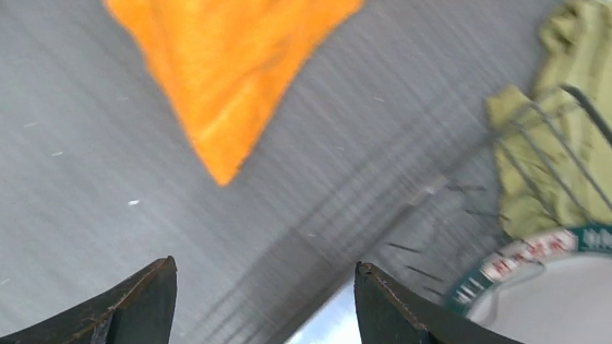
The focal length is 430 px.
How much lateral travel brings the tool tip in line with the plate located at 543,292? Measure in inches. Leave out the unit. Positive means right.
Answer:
9.6
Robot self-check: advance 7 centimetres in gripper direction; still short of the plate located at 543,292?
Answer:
Yes
